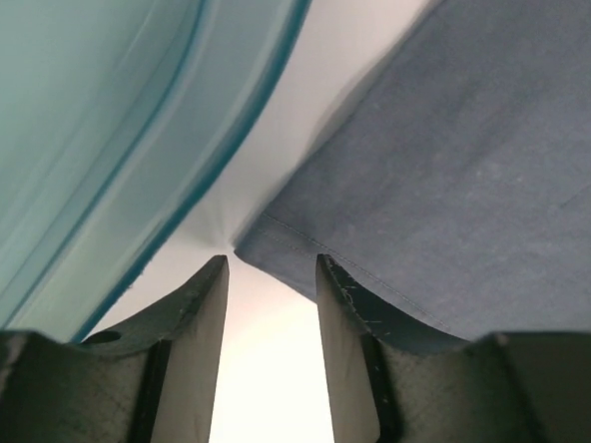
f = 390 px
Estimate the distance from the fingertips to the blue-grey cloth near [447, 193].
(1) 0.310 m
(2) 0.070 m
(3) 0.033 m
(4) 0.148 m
2
